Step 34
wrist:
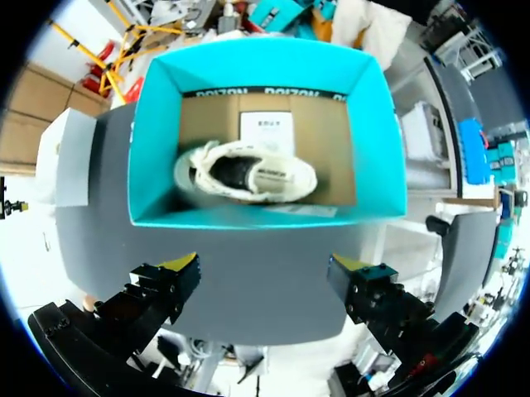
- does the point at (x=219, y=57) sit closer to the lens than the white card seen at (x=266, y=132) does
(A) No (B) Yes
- (B) Yes
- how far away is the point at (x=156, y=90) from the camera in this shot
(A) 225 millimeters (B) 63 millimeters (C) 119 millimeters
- (A) 225 millimeters
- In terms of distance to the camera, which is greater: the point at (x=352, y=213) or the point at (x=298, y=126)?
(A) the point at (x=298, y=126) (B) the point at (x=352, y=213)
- (A) the point at (x=298, y=126)
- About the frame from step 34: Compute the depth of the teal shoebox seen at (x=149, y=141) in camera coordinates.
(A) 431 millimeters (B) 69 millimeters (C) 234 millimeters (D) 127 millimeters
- (C) 234 millimeters
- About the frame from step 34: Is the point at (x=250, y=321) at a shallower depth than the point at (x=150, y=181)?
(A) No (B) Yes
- (A) No
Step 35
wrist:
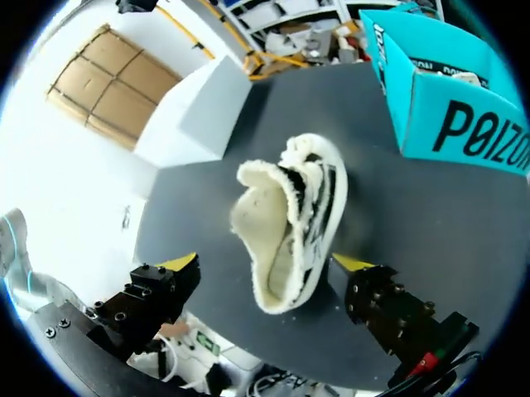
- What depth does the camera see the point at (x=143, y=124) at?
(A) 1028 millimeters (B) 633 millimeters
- (A) 1028 millimeters
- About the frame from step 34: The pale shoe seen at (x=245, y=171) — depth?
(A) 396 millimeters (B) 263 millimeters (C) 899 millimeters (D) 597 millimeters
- (B) 263 millimeters
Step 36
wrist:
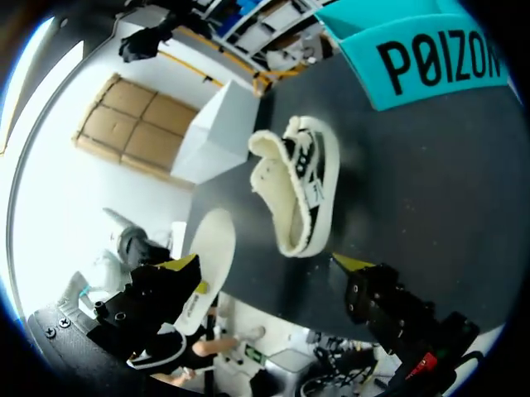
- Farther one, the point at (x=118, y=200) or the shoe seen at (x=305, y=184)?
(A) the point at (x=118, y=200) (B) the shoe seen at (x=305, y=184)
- (A) the point at (x=118, y=200)
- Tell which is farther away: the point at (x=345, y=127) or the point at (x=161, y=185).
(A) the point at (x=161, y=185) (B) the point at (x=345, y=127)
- (A) the point at (x=161, y=185)
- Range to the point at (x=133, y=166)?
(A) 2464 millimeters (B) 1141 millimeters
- (B) 1141 millimeters
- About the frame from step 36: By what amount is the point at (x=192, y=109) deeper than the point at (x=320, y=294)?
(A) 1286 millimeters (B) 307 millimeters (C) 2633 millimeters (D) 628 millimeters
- (A) 1286 millimeters
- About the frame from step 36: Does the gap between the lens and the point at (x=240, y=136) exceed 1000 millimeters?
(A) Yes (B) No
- (B) No
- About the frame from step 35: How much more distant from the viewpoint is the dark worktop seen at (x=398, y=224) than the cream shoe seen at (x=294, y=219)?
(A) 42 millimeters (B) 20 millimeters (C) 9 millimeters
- (A) 42 millimeters
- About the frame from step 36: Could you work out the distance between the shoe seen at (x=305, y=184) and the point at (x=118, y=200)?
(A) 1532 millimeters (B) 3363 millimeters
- (A) 1532 millimeters
